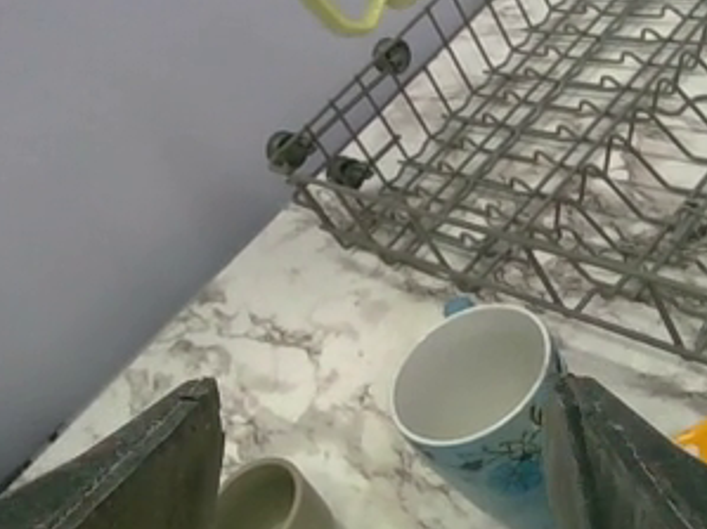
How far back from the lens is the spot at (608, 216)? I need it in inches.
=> The spot at (608, 216) sits about 23.9 inches away.
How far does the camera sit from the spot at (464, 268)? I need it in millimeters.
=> Estimated at 647 millimeters.
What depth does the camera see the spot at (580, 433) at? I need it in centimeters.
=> About 12.4 centimeters.
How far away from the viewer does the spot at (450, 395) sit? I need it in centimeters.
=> Estimated at 45.9 centimeters.
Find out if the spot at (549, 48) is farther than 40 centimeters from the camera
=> yes
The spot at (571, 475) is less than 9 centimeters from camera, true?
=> no
